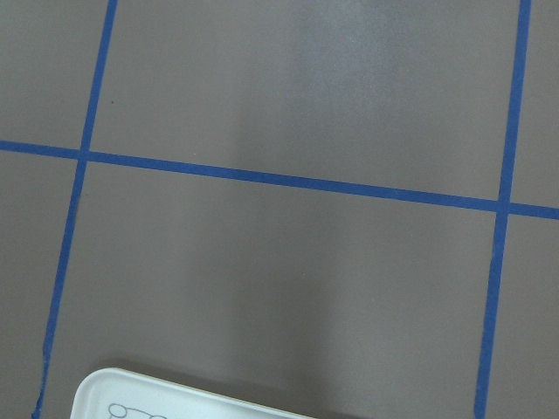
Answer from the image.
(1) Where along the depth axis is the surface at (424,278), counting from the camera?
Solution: 14.3 inches
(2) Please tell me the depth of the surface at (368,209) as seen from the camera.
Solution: 14.6 inches
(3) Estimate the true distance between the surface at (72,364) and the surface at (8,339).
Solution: 2.7 inches
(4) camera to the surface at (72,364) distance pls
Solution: 14.7 inches
